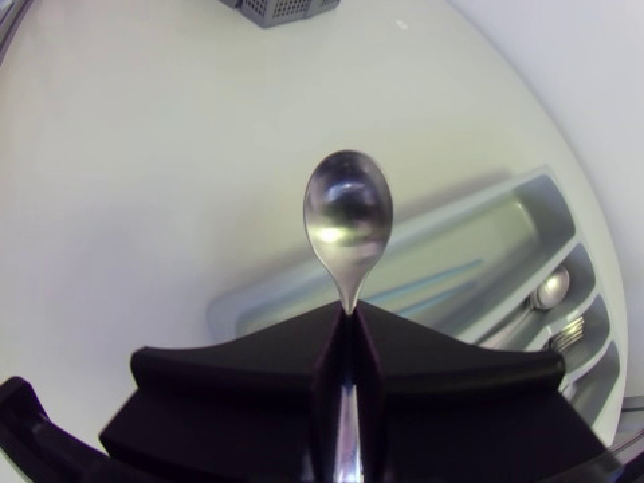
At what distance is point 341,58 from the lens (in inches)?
11.97

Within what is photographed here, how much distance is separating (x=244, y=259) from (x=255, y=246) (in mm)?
12

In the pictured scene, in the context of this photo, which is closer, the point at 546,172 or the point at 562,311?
the point at 562,311

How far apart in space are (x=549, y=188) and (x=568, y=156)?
0.872 feet

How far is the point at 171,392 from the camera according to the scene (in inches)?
1.68

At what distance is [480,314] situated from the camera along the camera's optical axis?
7.69 inches

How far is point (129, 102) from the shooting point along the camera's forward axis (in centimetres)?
21.7

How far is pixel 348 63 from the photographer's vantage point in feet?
0.996

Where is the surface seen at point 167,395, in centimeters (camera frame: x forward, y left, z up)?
(4.3, 2.7, -2.6)

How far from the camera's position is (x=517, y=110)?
39.2cm

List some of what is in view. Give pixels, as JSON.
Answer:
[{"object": "spoon", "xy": [348, 213]}]

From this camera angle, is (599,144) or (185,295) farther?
(599,144)

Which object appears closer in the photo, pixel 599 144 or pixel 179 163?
pixel 179 163

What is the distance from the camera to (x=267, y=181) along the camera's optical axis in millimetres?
230

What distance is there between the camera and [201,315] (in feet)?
0.610

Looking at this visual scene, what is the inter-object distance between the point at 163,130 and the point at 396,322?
0.779ft

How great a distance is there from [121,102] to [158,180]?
0.101 m

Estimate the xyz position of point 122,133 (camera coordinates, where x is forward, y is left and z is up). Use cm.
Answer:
(20.7, 17.2, 8.7)
